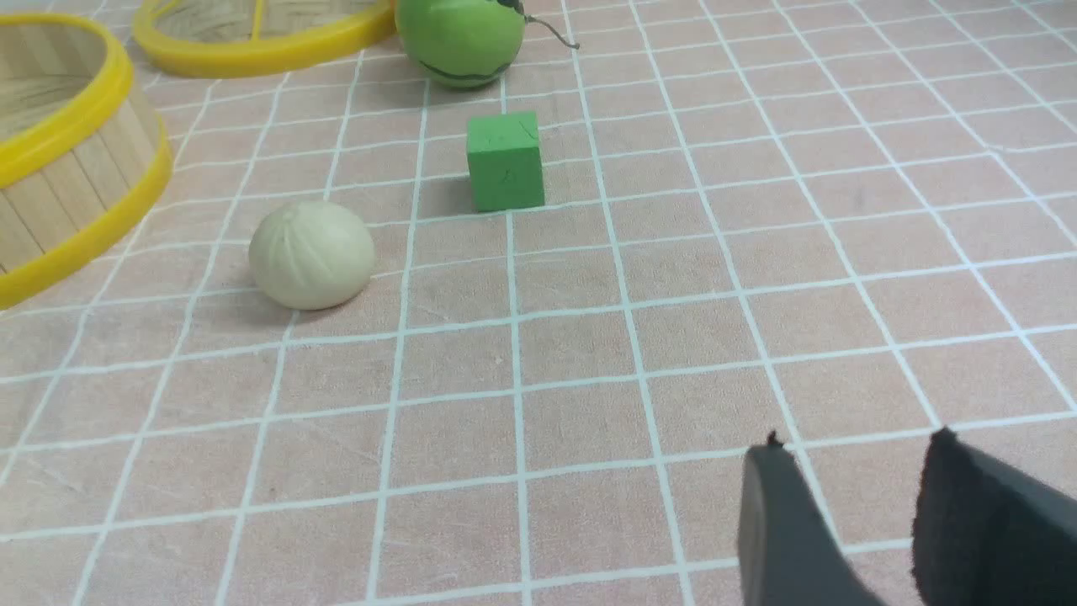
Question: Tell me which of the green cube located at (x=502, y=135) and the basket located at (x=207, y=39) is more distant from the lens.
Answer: The basket.

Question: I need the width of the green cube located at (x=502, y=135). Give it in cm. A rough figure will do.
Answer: 4 cm.

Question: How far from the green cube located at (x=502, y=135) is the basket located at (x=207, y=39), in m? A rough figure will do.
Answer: 0.30 m.

